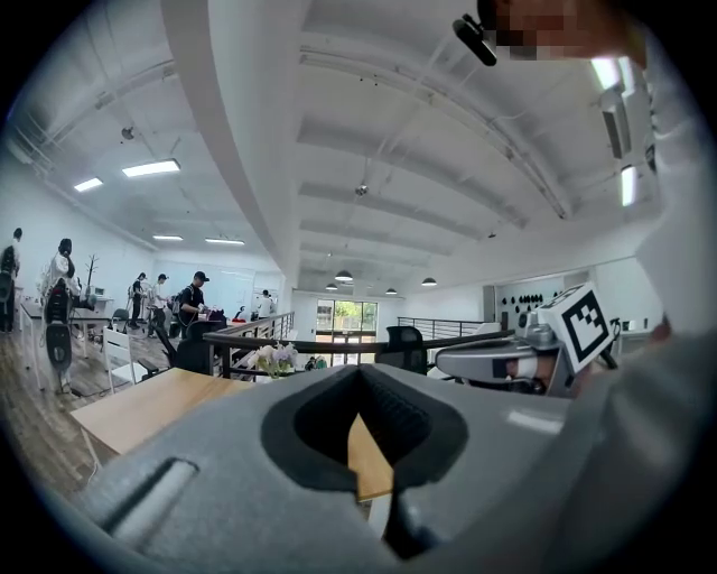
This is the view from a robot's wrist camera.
Question: I need to know which of the point at (231, 301) and the point at (385, 287) is farther from the camera. Answer in a sentence.
Answer: In terms of distance to the camera, between the point at (231, 301) and the point at (385, 287) the larger belongs to the point at (385, 287).

Question: the depth at the point at (419, 161)? Answer in a sentence.
Answer: The estimated depth of the point at (419, 161) from the camera is 2.45 meters.

Question: Compute the depth of the point at (383, 232) in camera coordinates. Answer in a sentence.
Answer: Relative to the camera, the point at (383, 232) sits at a depth of 5.24 meters.

